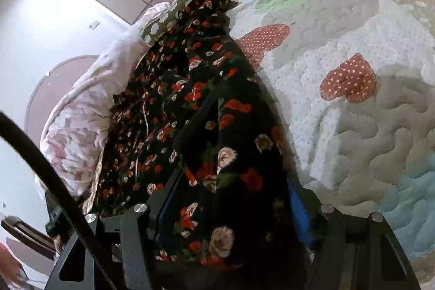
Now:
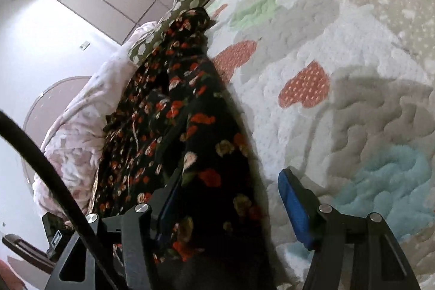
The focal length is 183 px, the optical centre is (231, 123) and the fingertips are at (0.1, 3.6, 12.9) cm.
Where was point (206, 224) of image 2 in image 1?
[245, 235]
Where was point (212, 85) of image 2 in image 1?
[244, 68]
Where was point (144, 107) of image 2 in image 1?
[157, 88]
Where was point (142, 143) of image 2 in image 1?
[153, 126]
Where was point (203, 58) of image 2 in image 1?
[227, 38]
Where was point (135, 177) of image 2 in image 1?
[145, 164]
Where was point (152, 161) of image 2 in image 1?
[165, 148]
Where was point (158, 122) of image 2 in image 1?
[174, 105]
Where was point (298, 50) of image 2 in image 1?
[338, 40]
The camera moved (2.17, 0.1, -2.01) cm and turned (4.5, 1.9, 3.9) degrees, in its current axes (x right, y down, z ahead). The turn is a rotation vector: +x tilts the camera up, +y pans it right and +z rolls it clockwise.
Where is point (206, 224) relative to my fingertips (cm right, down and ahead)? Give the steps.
Match in image 1: (245, 235)
Lens distortion: too large to triangulate
Estimated depth ≈ 9.0 cm
Right of the camera ≈ -1.4 cm
Down from the camera ≈ 5.5 cm
From the fingertips = (right, down, depth) - fingertips = (-1.4, 5.5, 9.0) - (0.1, 3.6, 12.9) = (-1.5, 1.9, -3.9) cm
Is that point where the fingertips would close? maybe
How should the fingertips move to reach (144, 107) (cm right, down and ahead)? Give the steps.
Match in image 1: (157, 88)
Lens distortion: small
Without the rotation = (157, 88) rotated by (-4.5, -1.9, -3.9) degrees = (149, 108)
Shift in x = 149 - 144 = 5 px, too small to triangulate
Estimated depth ≈ 31.1 cm
Right of the camera ≈ -16.2 cm
Down from the camera ≈ -2.9 cm
From the fingertips = (right, down, depth) - fingertips = (-16.2, -2.9, 31.1) - (0.1, 3.6, 12.9) = (-16.3, -6.5, 18.2) cm
Is that point where the fingertips would close? no
